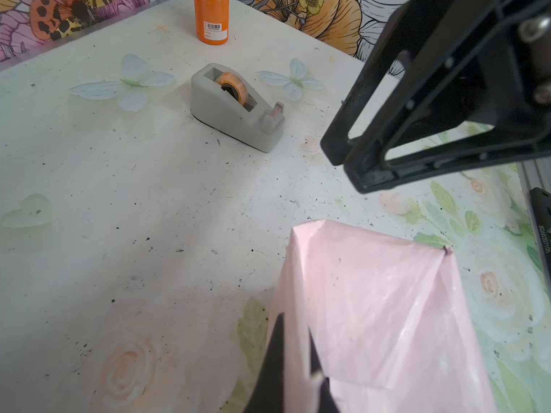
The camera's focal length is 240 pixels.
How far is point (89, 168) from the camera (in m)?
0.249
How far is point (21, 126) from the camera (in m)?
0.257
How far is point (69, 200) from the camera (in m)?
0.228
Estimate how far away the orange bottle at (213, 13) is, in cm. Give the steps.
True span ~ 5.2 cm
Endpoints: (195, 13), (229, 13)
Span in the image = 229 - 195 = 34 px
Distance from the camera = focal length * true span / span in the image = 240 * 5.2 / 34 = 36.7 cm
